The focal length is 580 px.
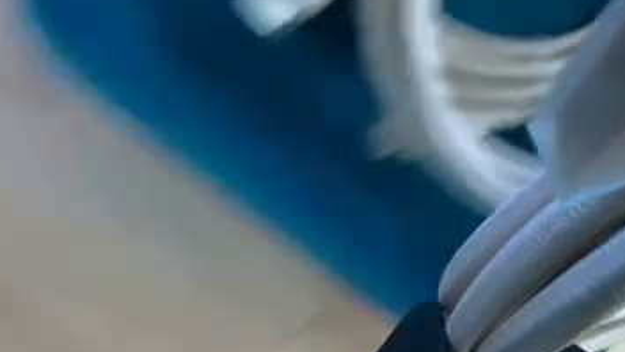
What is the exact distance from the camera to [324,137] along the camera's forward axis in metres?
0.213

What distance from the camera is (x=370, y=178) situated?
0.713ft

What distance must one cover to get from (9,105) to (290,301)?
117 mm

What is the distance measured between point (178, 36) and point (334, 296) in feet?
0.369

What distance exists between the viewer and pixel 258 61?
0.672 ft

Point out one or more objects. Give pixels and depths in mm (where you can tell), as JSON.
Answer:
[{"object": "wooden table", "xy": [4, 331], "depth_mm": 230}, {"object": "blue bin", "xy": [217, 102], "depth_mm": 209}, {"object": "white cable coil", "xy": [419, 47]}]

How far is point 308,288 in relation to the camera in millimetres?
234

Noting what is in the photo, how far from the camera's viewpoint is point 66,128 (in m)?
0.211

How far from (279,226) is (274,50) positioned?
65 millimetres

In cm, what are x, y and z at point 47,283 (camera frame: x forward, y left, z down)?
(22.6, 9.4, 4.0)

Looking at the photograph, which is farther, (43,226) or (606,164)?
(43,226)

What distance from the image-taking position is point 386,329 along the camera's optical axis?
0.242 m

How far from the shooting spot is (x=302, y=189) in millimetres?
220

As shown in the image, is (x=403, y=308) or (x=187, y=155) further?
(x=403, y=308)

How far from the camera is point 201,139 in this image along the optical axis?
21.4 centimetres

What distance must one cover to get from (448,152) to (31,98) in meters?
0.137

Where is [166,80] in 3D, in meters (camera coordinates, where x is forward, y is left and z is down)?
(0.207, 0.047, -0.031)

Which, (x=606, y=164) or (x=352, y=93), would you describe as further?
(x=352, y=93)
